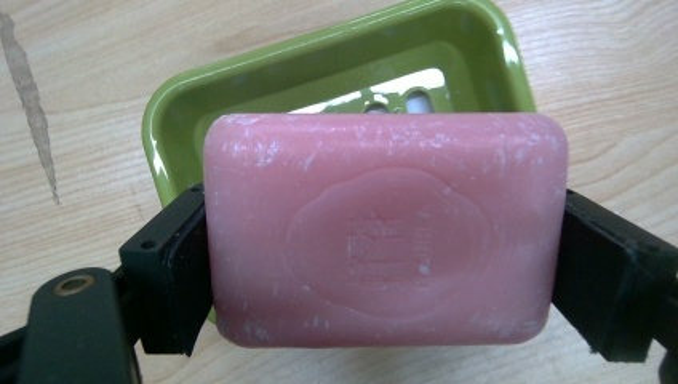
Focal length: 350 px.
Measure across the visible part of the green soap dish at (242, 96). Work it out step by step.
Real span ≈ 12.8 cm
Edges: (143, 139), (516, 44)
Apparent span = √((516 − 143)² + (139 − 44)²) = 385 px
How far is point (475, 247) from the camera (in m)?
0.071
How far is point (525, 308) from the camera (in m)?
0.075
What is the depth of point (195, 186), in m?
0.089
